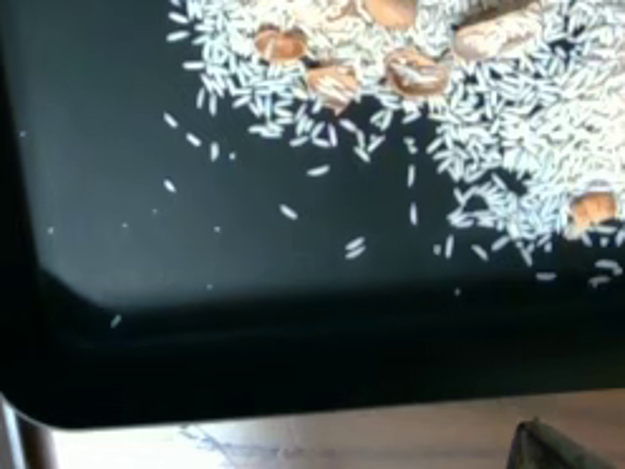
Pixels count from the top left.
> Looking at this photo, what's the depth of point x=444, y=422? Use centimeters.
Close to 29.9 centimeters.
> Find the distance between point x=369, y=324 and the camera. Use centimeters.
The depth is 28.2 centimeters.
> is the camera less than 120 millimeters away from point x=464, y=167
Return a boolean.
False
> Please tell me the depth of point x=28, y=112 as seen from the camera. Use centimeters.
Looks like 25.1 centimeters.
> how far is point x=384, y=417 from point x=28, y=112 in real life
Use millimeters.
It comes to 160 millimeters.
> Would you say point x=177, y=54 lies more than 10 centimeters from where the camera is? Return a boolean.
True
